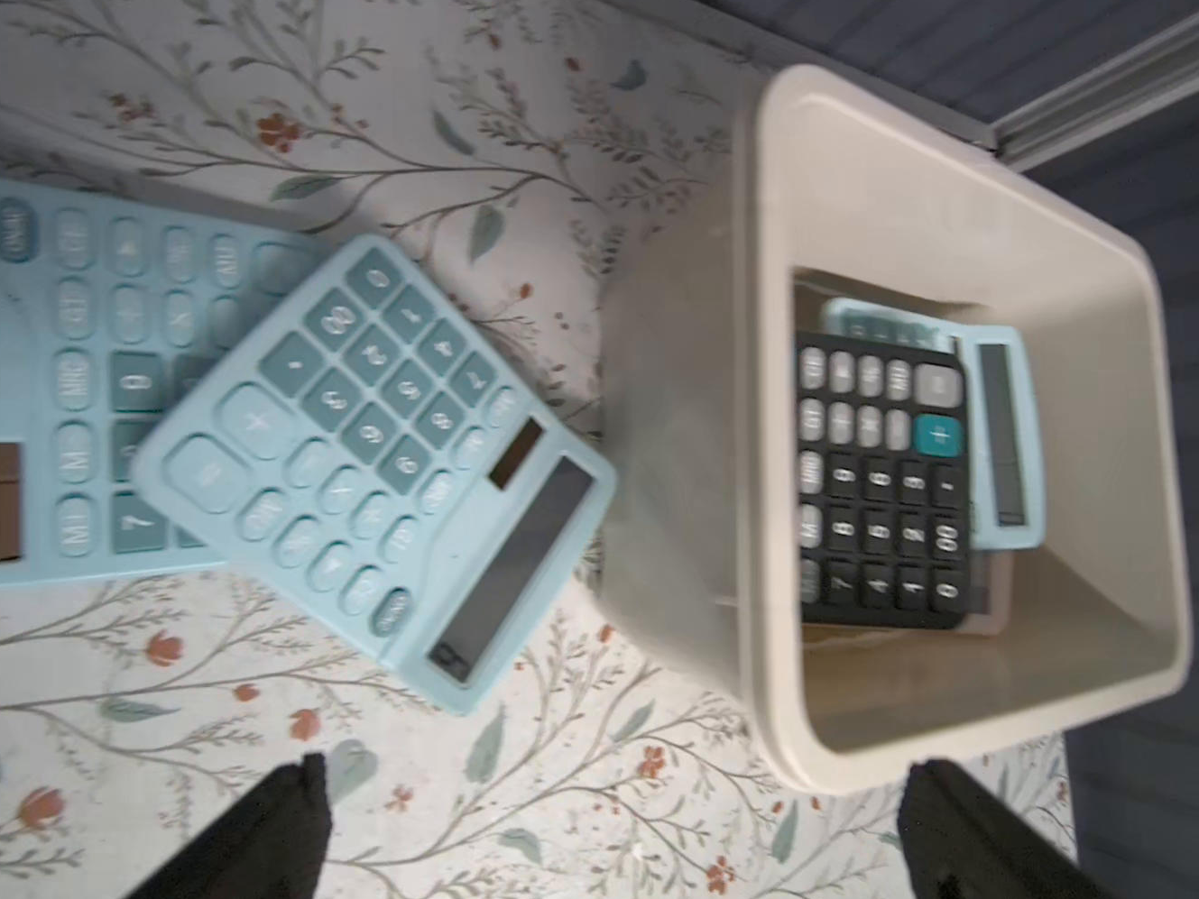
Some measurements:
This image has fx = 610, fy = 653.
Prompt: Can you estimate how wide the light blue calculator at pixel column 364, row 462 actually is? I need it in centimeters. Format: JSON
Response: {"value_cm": 14.5}

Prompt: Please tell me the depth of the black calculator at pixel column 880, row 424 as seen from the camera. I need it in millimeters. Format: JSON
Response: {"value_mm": 265}

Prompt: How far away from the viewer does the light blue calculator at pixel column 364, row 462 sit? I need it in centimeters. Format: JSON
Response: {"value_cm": 22.4}

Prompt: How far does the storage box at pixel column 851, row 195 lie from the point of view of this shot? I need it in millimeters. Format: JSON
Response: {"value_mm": 253}

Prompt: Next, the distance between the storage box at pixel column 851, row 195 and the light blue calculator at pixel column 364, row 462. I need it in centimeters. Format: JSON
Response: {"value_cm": 21.9}

